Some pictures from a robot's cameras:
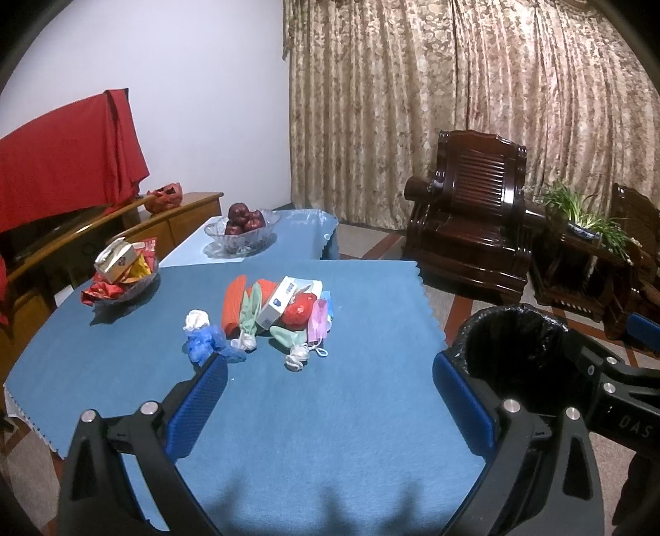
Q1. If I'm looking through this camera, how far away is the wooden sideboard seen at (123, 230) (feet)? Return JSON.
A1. {"result_ft": 3.3}

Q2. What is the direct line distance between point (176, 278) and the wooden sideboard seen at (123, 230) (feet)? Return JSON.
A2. {"result_ft": 2.6}

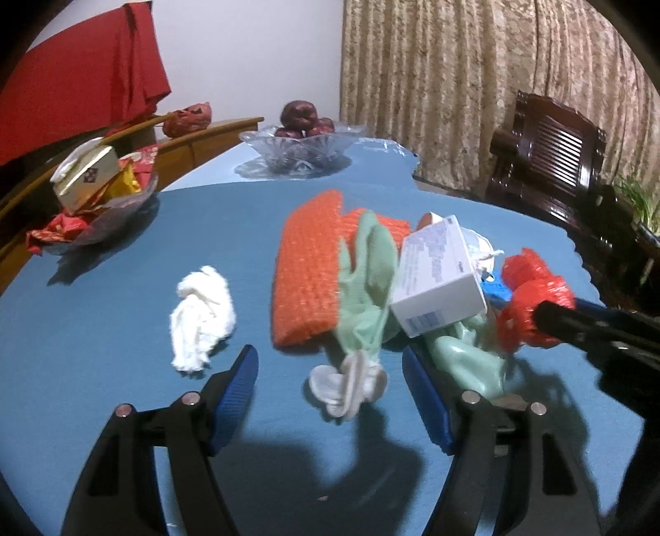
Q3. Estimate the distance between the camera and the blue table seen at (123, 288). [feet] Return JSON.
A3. {"result_ft": 0.7}

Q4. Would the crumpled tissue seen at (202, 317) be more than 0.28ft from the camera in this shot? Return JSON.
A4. {"result": true}

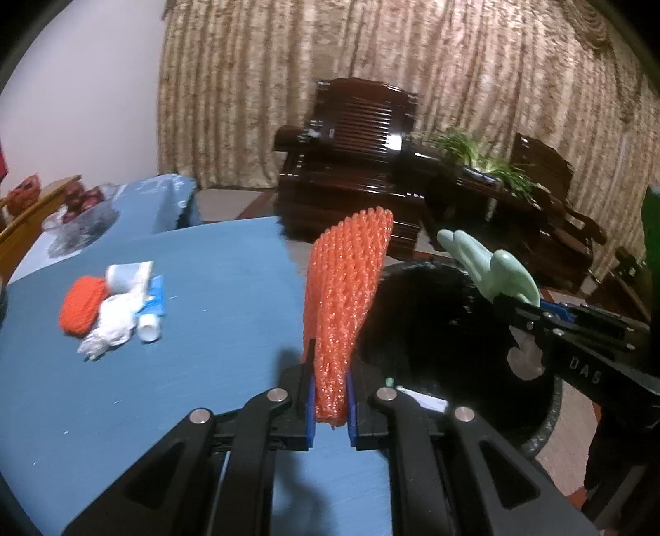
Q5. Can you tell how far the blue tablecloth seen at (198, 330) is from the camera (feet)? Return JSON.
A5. {"result_ft": 0.9}

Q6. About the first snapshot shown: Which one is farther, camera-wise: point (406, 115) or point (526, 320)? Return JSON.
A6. {"result": "point (406, 115)"}

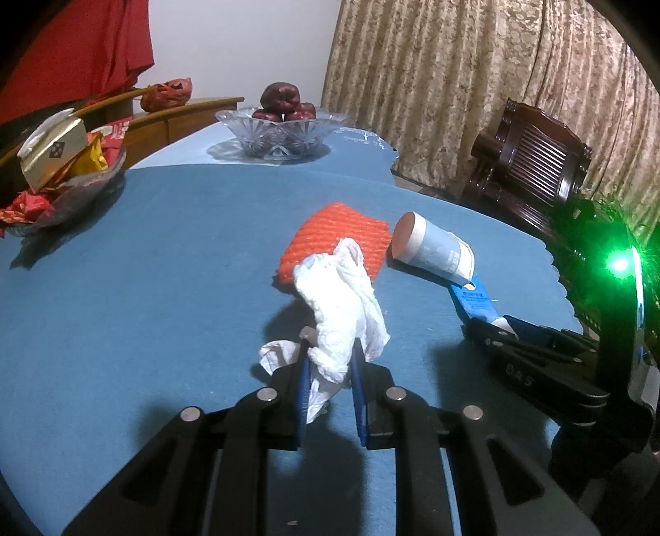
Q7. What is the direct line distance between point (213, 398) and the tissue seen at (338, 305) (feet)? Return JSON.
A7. {"result_ft": 0.3}

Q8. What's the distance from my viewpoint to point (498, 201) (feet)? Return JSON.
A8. {"result_ft": 3.1}

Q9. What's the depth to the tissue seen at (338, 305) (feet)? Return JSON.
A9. {"result_ft": 0.4}

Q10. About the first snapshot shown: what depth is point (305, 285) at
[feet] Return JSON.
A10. {"result_ft": 1.8}

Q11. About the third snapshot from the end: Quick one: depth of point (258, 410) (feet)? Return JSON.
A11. {"result_ft": 0.5}

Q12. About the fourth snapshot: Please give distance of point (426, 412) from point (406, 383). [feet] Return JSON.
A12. {"result_ft": 0.3}

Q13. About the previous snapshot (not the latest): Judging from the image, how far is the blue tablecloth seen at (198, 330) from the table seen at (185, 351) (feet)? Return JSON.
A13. {"result_ft": 0.1}

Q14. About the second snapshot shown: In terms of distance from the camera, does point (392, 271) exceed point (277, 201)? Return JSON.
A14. {"result": false}

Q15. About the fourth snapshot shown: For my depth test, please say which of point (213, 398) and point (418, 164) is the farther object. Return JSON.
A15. {"result": "point (418, 164)"}

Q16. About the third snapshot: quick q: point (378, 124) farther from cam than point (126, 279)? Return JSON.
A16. {"result": true}

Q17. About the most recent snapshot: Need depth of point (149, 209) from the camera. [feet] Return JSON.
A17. {"result_ft": 0.9}

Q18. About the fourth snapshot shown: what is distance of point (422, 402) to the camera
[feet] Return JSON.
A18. {"result_ft": 0.2}

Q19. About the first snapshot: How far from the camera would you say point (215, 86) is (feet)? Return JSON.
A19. {"result_ft": 4.7}

